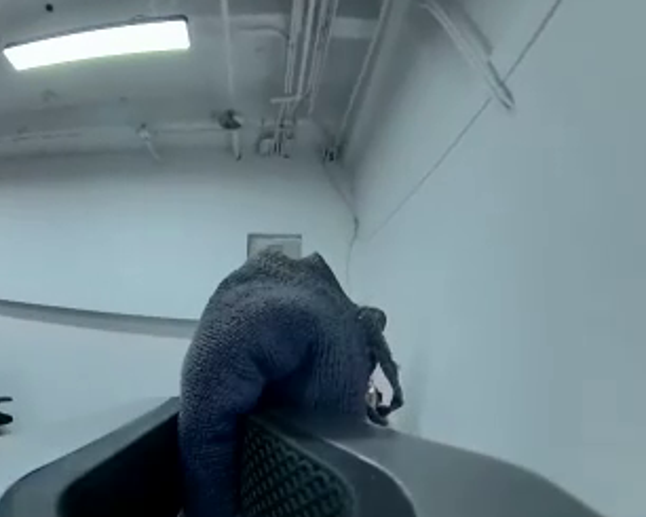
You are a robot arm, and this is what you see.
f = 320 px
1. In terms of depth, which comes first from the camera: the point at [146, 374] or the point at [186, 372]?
The point at [186, 372].
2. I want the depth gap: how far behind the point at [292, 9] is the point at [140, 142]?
Around 0.85 m.
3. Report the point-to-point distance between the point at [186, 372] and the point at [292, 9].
Around 2.20 m.
